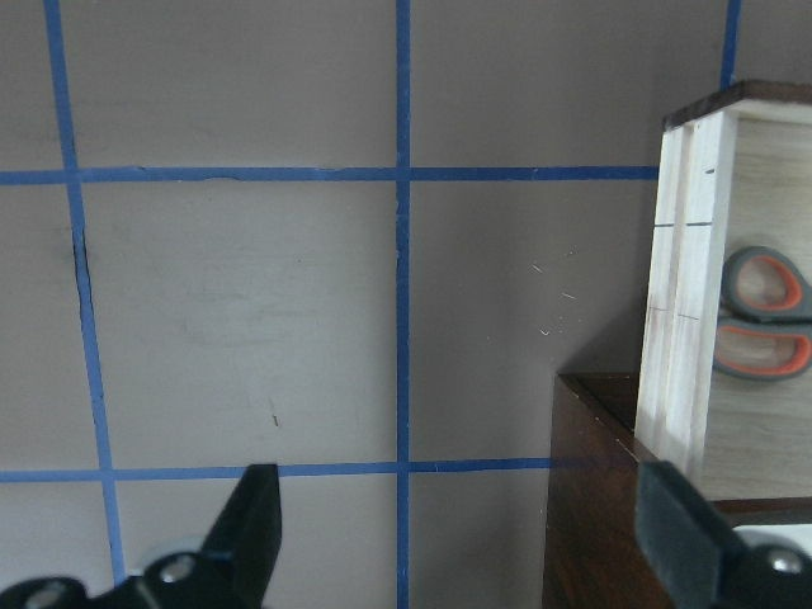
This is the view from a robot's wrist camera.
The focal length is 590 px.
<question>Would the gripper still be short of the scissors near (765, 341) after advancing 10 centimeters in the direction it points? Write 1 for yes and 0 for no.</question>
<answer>1</answer>
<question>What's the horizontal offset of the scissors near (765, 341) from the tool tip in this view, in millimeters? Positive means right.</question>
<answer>216</answer>
